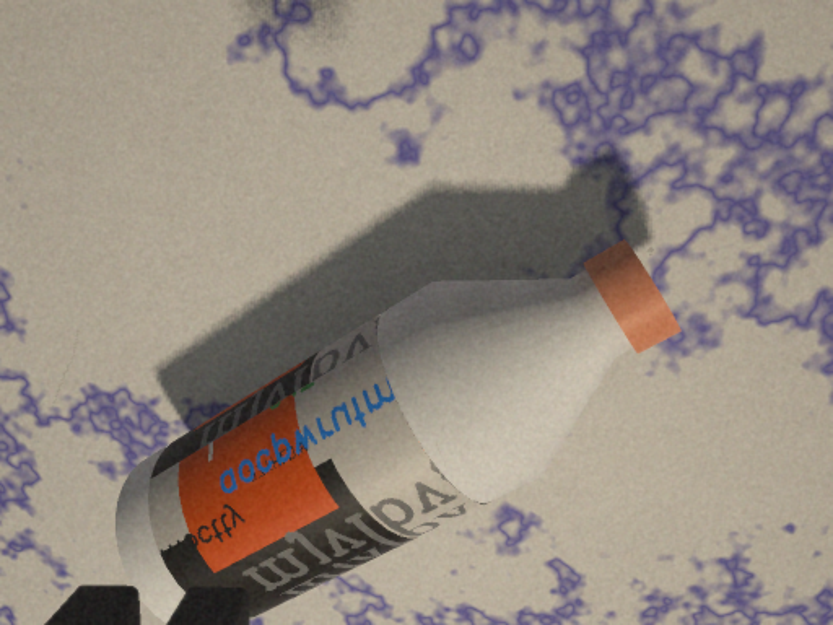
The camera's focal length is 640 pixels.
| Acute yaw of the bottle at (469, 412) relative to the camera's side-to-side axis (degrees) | 34° |
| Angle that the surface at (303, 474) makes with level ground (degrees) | 24° |
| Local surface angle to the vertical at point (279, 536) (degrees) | 87° |
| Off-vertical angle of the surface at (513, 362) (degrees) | 53° |
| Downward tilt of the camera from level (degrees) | 68° |
